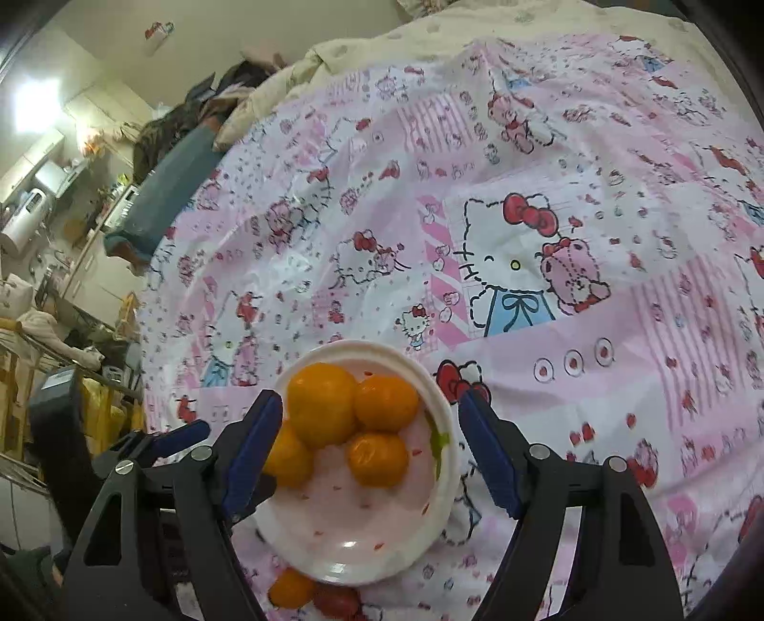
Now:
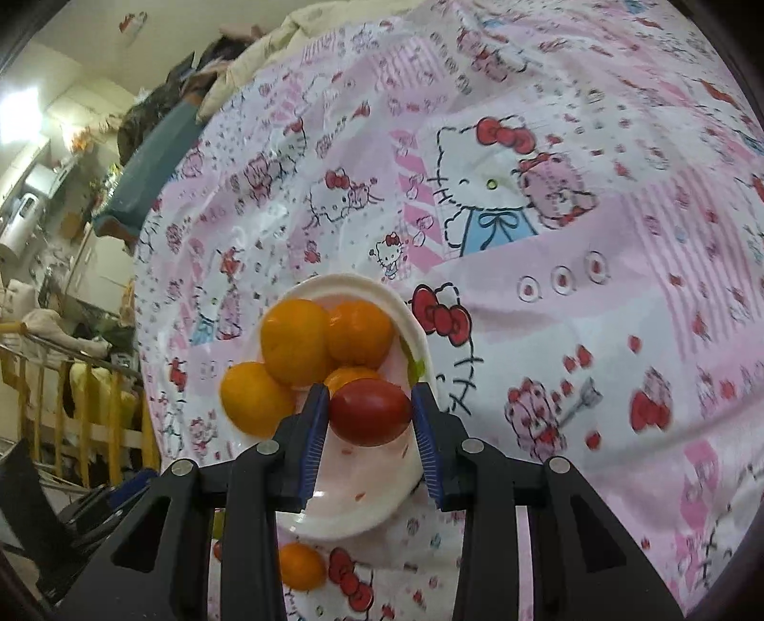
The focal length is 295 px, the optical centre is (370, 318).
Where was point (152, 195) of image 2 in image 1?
[166, 222]
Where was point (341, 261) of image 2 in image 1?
[366, 326]
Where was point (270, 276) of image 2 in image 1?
[292, 331]
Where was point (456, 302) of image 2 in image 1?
[478, 379]
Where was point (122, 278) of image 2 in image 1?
[121, 291]
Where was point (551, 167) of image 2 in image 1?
[572, 255]
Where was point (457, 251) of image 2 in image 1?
[482, 331]
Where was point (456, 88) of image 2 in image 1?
[484, 156]
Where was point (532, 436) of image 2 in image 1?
hidden
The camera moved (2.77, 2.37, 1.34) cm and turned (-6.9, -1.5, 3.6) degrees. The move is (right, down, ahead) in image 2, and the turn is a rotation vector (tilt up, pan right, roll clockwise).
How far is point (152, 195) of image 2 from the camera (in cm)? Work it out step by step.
Match in image 1: (166, 222)
Lens distortion: too large to triangulate
Depth by eye ≈ 41.0 cm
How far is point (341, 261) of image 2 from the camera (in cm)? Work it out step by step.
Match in image 1: (366, 326)
Lens distortion: small
With the camera's turn undone = (366, 326) rotated by (6.9, 1.5, -3.6) degrees = (373, 290)
Parallax in x = 373 − 341 = 32 px
Pixels from centre = 373 − 370 = 3 px
Depth = (focal length × move right − pixels from centre × move ahead) / parallax = (295 × 2.77 − 3 × 1.34) / 32 = (817.15 − 4.02) / 32 = 813.13 / 32 = 25.4 cm
